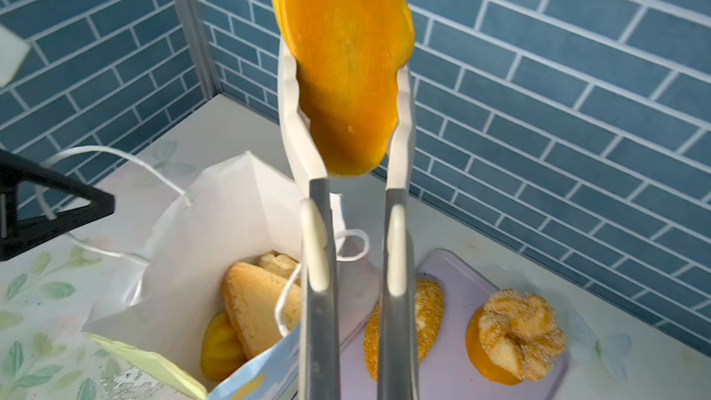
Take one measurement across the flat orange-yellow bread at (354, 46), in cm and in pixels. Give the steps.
Physical size ≈ 4.8 cm
Opposite edges: (294, 56), (414, 37)
Size in pixels = √((414 − 294)² + (56 − 37)²) = 121 px
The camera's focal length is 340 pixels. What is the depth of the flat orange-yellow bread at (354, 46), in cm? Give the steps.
Distance = focal length × physical size ÷ size in pixels = 340 × 4.8 ÷ 121 = 13.5 cm
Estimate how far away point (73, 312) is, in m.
0.524
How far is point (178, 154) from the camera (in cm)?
71.0
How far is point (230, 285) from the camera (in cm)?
41.5
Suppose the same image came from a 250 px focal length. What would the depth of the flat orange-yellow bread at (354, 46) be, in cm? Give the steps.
Distance = focal length × physical size ÷ size in pixels = 250 × 4.8 ÷ 121 = 9.9 cm
